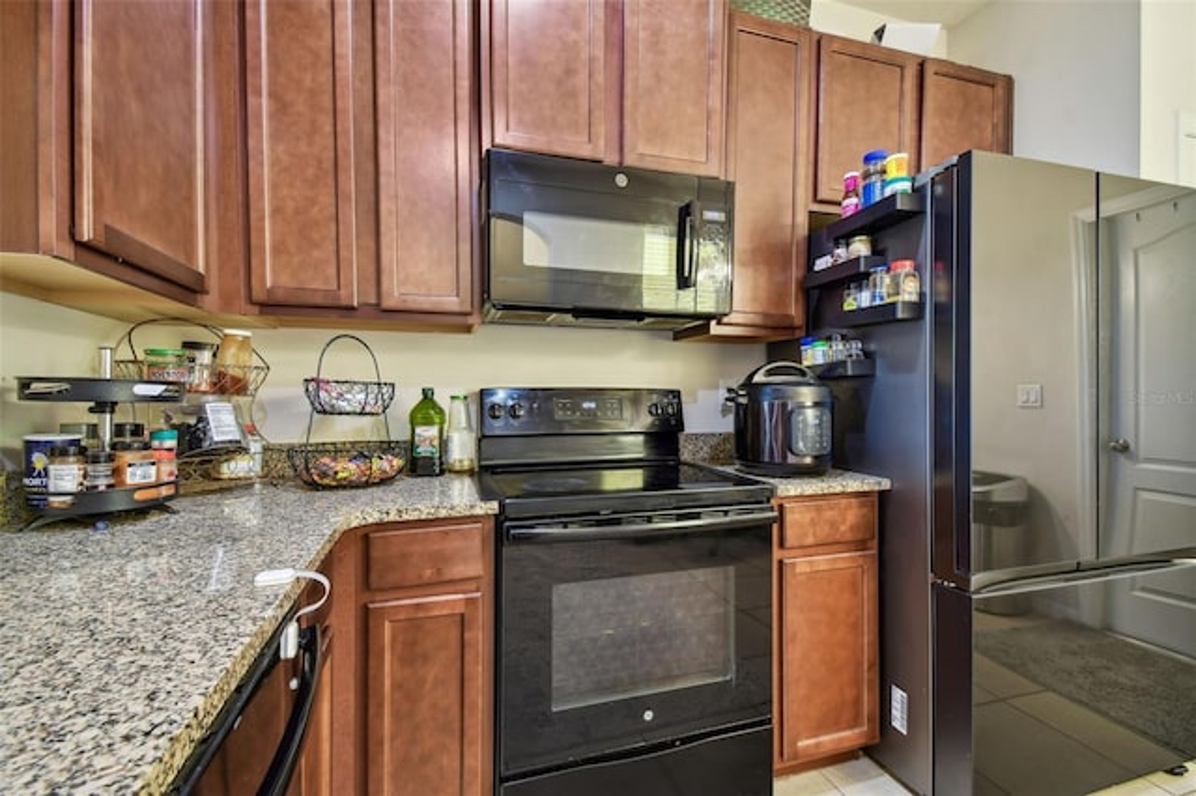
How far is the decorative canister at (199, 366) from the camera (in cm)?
142.5
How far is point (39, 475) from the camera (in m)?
0.997
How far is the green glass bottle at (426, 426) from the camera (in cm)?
166.0
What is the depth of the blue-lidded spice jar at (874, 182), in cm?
162.0
